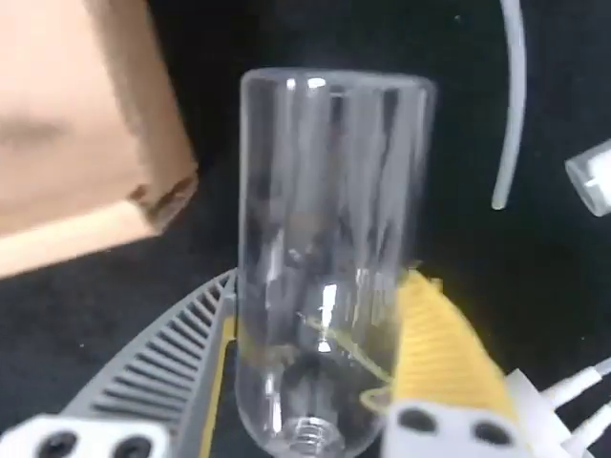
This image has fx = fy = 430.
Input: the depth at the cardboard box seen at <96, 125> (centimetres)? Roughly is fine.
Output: ~12 cm
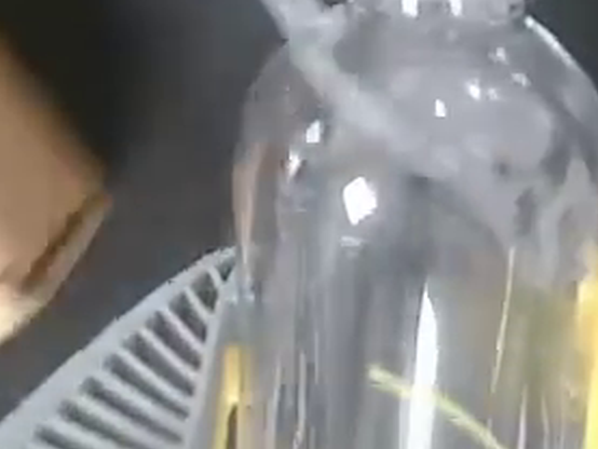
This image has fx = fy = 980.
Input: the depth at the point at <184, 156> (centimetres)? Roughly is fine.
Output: ~19 cm
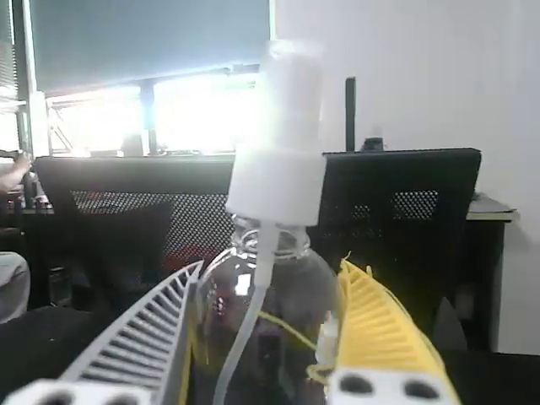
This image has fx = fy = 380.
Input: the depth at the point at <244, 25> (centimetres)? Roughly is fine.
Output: ~222 cm
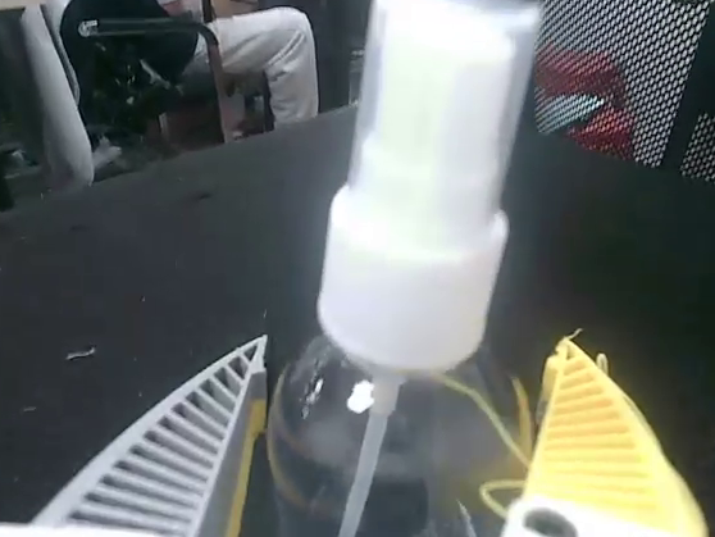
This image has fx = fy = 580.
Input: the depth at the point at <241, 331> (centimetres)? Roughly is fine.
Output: ~25 cm
